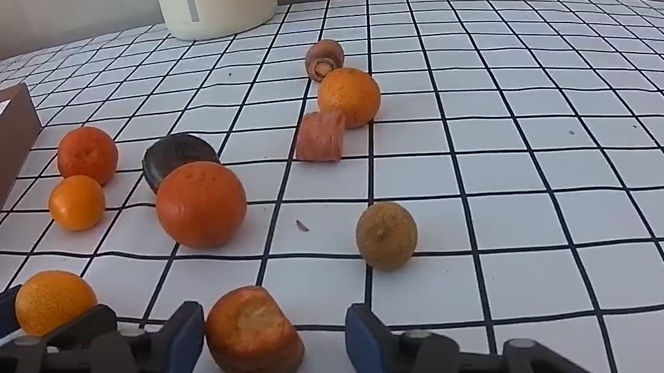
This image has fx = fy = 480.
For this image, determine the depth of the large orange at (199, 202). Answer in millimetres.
roughly 214 millimeters
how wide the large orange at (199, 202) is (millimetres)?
roughly 42 millimeters
